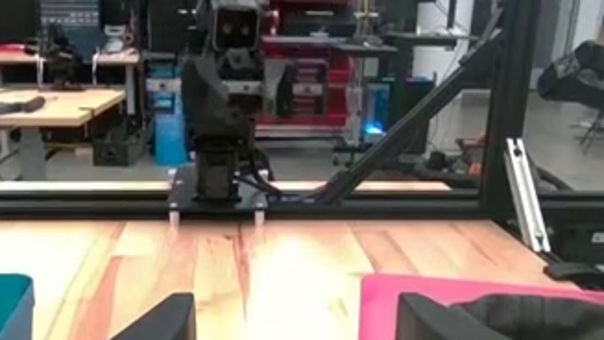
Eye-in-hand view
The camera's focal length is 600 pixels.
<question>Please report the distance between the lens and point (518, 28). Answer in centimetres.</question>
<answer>Roughly 77.7 centimetres.</answer>
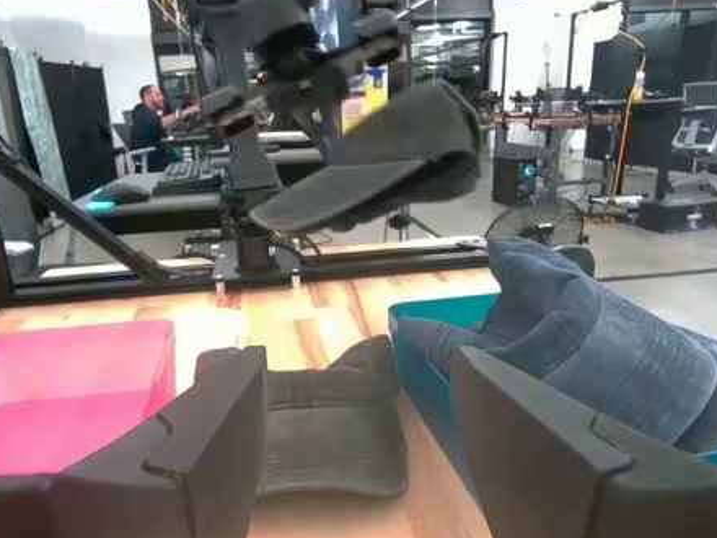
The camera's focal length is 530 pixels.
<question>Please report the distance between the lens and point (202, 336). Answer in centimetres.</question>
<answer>Roughly 59.9 centimetres.</answer>
